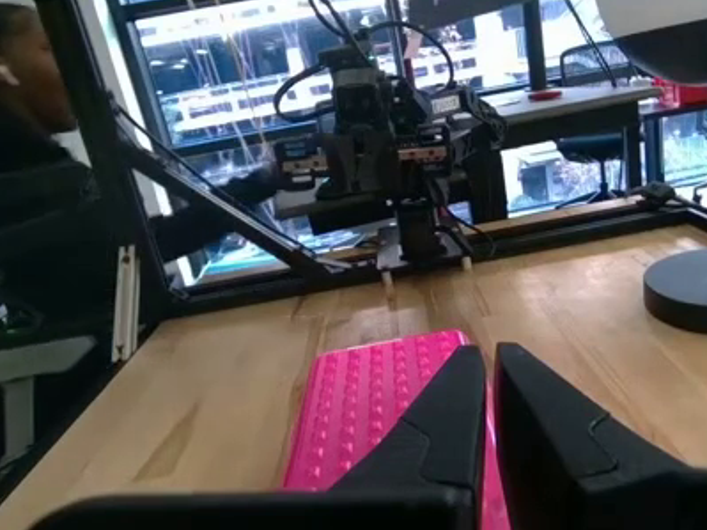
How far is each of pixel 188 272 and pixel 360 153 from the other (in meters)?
0.40

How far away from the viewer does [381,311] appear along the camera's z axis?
66.2 centimetres

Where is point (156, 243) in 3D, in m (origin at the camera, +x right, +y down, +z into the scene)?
(-0.248, -0.027, 0.776)

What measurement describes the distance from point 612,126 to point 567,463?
116.2 cm

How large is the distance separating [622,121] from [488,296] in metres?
0.66

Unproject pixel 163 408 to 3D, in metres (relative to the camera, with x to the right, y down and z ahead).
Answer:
(-0.171, 0.132, 0.552)

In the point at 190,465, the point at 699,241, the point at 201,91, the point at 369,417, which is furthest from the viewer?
the point at 201,91

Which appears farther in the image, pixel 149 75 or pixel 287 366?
pixel 149 75

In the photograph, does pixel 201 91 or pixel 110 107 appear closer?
pixel 110 107

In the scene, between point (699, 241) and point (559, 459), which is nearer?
point (559, 459)

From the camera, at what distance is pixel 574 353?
47.9 cm

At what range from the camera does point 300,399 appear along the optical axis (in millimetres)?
513

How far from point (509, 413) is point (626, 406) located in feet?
1.20

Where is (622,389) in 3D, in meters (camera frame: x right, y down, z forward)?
(0.204, 0.094, 0.415)

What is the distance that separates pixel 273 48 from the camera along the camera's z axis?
3364 millimetres

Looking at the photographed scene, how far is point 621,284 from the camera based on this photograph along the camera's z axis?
59.2cm

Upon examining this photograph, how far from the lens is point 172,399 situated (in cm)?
56.4

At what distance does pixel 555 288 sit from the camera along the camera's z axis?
0.62 metres

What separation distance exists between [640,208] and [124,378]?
0.68 metres

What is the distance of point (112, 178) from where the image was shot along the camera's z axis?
722 mm

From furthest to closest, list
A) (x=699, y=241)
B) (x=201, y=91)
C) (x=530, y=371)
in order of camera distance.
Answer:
(x=201, y=91) → (x=699, y=241) → (x=530, y=371)

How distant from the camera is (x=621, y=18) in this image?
0.43 meters

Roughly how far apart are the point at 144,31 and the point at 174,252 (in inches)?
120.50
